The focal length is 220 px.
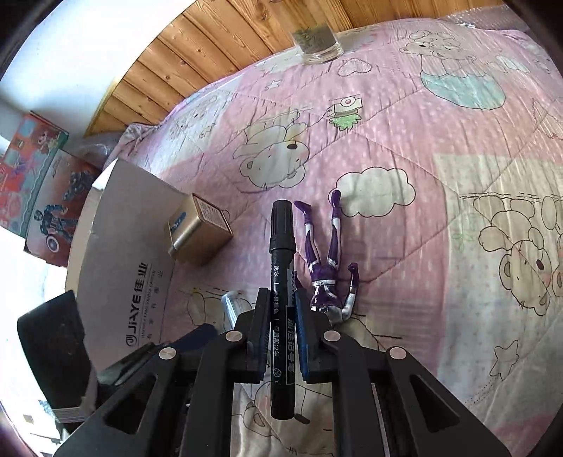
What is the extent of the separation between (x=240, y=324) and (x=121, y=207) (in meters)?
0.20

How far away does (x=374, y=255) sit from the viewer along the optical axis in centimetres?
13.9

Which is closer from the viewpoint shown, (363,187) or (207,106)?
(363,187)

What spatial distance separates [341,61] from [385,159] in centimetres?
19.7

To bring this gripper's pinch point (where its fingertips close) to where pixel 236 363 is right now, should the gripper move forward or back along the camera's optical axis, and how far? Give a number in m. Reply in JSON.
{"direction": "back", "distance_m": 0.060}

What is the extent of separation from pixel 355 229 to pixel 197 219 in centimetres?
13.0

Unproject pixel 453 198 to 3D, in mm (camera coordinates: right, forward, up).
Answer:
(124, 118, 28)

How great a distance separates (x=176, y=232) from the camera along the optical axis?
189 millimetres

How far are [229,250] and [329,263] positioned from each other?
0.348 ft

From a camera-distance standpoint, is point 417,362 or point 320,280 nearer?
point 417,362

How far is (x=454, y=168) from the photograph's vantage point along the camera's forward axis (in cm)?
12.1

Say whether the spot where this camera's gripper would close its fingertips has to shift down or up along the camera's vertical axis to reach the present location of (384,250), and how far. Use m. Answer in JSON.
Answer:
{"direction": "up", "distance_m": 0.028}

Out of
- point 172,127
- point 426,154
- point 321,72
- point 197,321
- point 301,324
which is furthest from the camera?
point 172,127

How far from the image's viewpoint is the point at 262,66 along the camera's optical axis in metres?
0.32

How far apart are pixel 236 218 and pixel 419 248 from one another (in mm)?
170

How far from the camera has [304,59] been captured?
10.30 inches

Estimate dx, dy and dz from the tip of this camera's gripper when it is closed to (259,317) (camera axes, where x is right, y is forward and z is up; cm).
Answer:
(-1.1, -3.7, 0.1)

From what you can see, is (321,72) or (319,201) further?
(321,72)

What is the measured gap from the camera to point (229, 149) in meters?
0.27

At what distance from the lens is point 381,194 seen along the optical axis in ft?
0.49

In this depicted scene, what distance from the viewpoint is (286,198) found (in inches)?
7.59

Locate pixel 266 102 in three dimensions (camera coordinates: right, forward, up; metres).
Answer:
(-0.022, 0.266, 0.195)

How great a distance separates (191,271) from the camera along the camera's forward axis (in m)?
0.23

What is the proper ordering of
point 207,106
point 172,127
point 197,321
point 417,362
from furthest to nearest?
point 172,127, point 207,106, point 197,321, point 417,362

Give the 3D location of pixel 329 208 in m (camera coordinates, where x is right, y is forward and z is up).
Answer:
(0.038, 0.168, 0.023)

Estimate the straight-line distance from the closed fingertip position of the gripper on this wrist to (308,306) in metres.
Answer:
0.03

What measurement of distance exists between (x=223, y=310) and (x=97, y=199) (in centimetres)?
34.8
